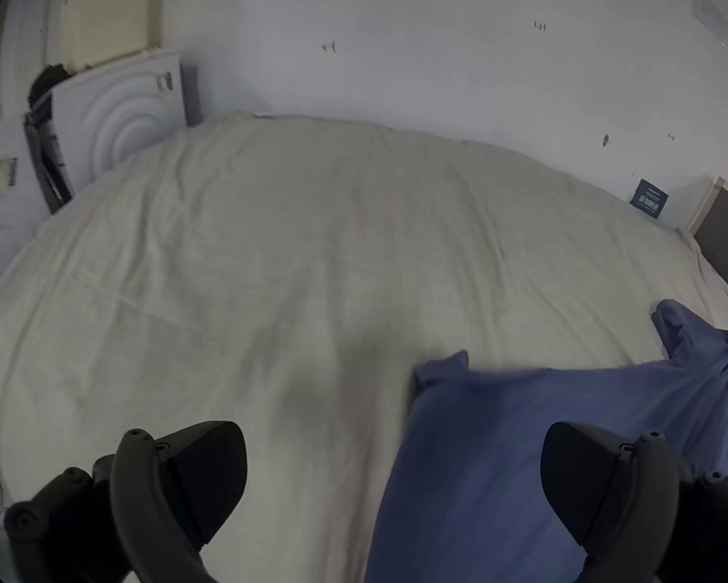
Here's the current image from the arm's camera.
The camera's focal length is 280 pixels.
Distance of the point at (616, 397) from the lens? Tell me briefly. I'd say 188 mm.
does the camera sit more than 300 mm from the point at (253, 183)
(Y/N) Y.
Is the point at (443, 335) more distant from the camera than 500 mm? (Y/N) N.
